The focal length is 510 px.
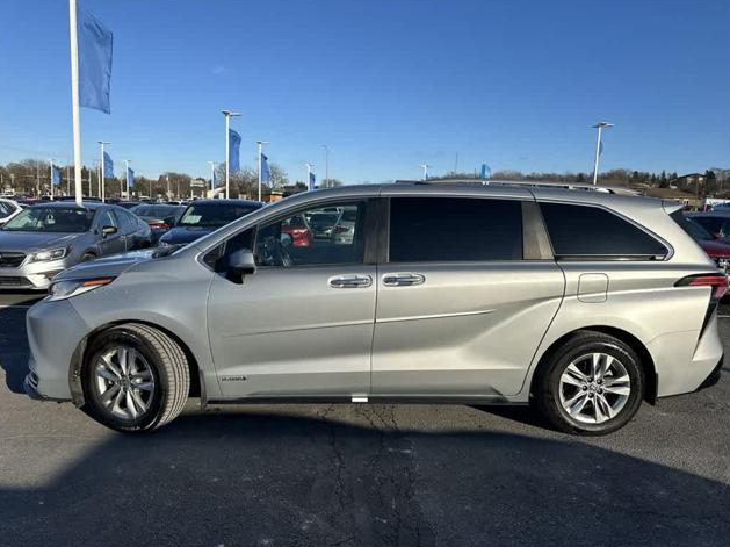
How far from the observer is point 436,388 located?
3.68 metres

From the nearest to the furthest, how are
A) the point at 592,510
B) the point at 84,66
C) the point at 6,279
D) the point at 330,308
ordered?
the point at 592,510
the point at 330,308
the point at 6,279
the point at 84,66

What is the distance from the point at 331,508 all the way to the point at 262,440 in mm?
958

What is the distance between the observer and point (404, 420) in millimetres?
4052

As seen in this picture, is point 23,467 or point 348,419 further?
point 348,419

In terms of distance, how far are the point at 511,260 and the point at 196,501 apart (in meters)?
2.60

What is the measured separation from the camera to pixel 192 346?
3.62 meters

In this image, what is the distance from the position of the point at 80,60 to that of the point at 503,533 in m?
15.3

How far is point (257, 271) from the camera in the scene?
11.9 ft

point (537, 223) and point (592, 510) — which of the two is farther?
point (537, 223)

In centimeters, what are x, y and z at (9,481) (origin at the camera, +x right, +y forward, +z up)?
(-216, 309, -126)

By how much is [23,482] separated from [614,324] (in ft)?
13.2

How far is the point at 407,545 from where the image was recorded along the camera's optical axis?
8.50 feet

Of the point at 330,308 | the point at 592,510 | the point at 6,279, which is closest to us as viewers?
the point at 592,510

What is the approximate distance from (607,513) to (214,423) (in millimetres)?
2762

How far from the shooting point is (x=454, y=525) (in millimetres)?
2762

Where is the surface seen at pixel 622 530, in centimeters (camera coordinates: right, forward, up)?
(139, 276, -139)

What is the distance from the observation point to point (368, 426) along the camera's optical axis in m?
3.93

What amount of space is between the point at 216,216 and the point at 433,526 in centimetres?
856

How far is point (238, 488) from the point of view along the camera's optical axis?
3082mm

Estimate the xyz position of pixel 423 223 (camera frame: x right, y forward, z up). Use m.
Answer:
(0.43, 3.74, 0.37)

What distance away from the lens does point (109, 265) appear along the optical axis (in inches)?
152

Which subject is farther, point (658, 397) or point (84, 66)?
point (84, 66)
